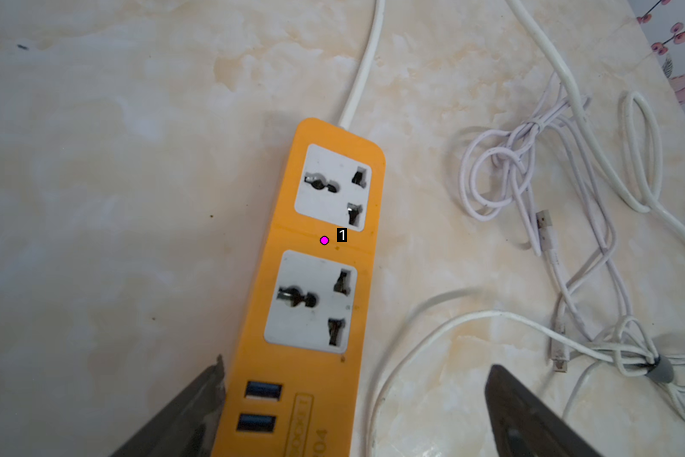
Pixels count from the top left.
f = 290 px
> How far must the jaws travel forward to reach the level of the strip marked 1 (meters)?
0.041m
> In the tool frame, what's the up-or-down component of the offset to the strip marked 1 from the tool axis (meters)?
0.027m up
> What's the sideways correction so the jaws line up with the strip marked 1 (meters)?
0.014m left
